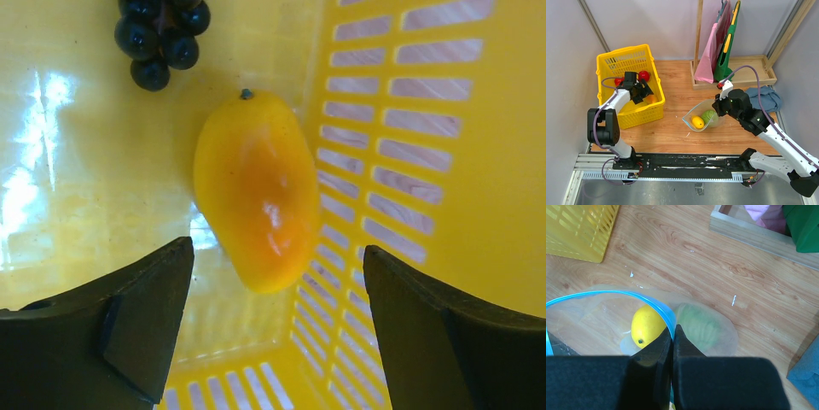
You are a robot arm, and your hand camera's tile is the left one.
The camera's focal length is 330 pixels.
In this image, the depth of point (x=158, y=130) is roughly 18.3 centimeters.
The depth of point (x=245, y=211) is 17.3 centimeters.
When point (x=169, y=177) and the orange-yellow mango at (x=251, y=192) are compared by distance to the camera, the closer is the orange-yellow mango at (x=251, y=192).
Seen from the camera, point (x=89, y=345) lies at a depth of 7.0 centimeters.
The camera is separated from point (x=351, y=247) by 20.1 centimeters.
